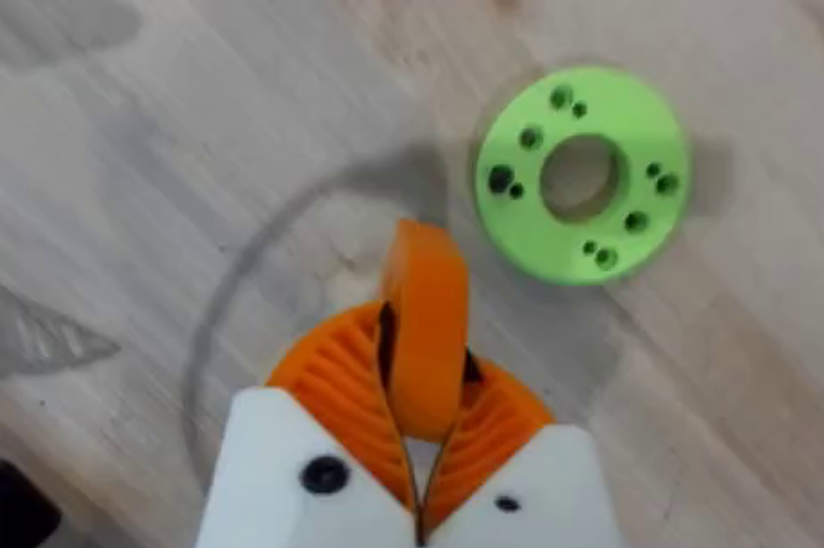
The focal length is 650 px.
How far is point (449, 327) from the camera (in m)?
0.182
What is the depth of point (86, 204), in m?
0.298
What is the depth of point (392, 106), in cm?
28.4
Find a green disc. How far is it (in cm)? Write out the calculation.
Position in the image: (588, 100)
Edge pixels: (484, 225), (679, 127)
Size in pixels = √((679 - 484)² + (225 - 127)²) = 218 px
True size ≈ 8.7 cm
Distance = focal length × true size / size in pixels = 650 × 8.7 / 218 = 25.9 cm
